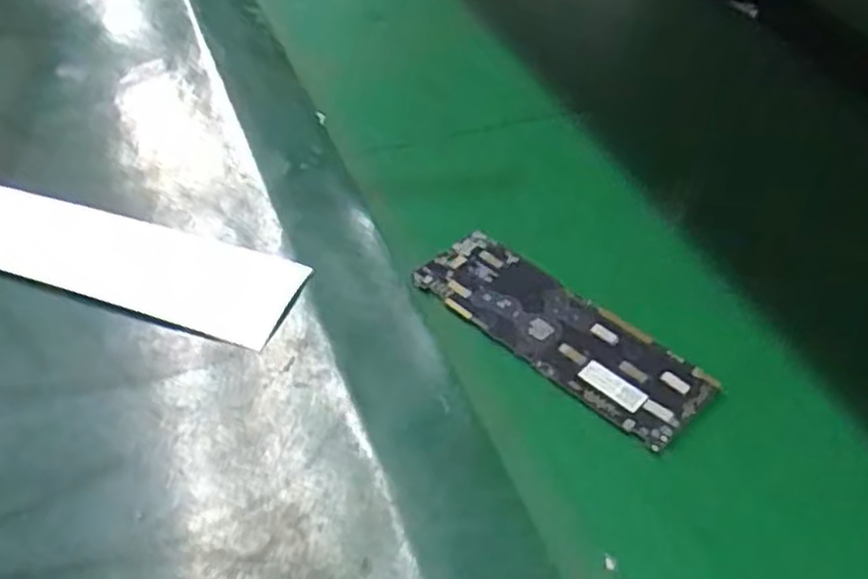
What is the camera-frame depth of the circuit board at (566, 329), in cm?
30.1
